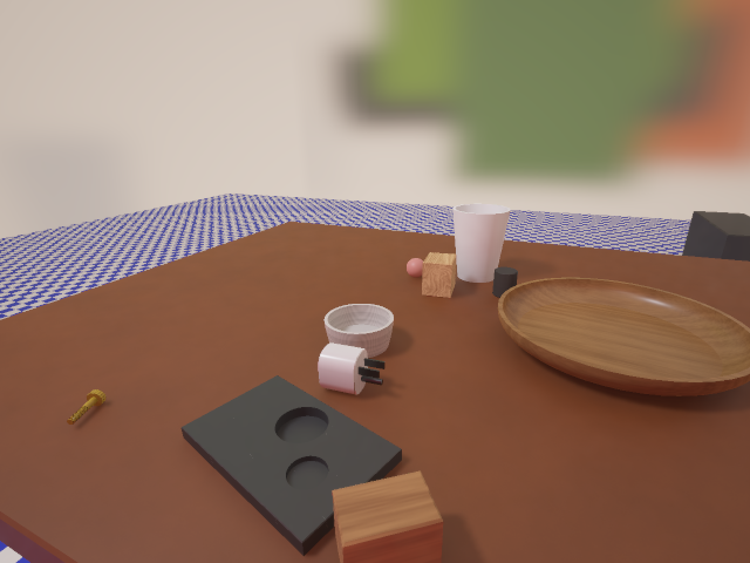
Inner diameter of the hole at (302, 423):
0.035 metres
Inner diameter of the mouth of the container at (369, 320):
0.059 metres
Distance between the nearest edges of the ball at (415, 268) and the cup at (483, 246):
0.042 metres
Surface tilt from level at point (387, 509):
0°
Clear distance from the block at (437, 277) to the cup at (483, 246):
0.021 metres
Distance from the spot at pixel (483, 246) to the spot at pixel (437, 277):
0.079 metres
